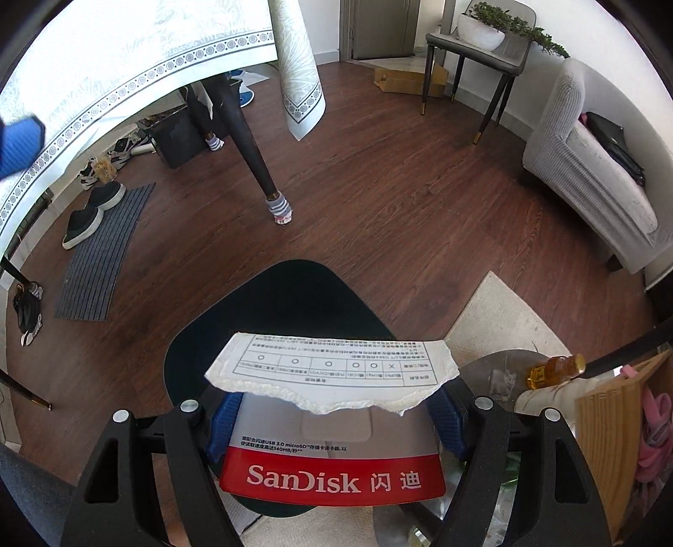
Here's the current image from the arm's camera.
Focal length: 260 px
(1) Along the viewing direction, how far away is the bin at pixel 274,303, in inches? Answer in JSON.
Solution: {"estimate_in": 10.5}
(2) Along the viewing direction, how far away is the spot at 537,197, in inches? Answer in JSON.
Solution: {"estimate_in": 30.3}
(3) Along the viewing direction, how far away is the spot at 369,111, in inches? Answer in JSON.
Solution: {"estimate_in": 38.9}
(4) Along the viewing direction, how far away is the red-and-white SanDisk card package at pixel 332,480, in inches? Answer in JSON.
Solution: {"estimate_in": 2.5}
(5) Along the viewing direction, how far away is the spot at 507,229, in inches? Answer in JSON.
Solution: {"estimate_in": 26.6}
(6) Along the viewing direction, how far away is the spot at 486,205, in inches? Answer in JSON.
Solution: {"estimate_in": 28.3}
